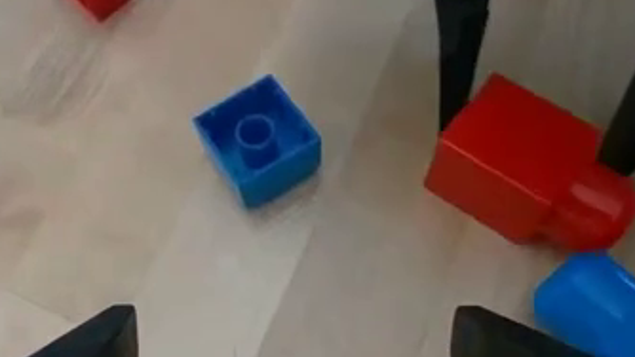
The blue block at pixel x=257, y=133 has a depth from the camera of 0.21 m.
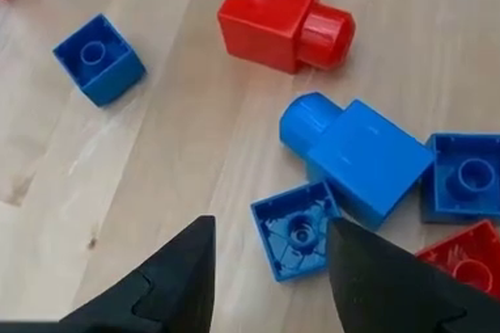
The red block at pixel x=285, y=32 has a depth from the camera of 0.18 m.
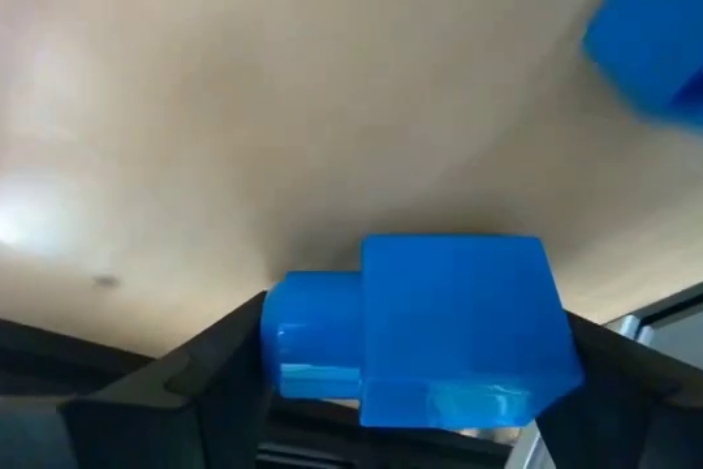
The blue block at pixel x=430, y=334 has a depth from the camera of 0.07 m.
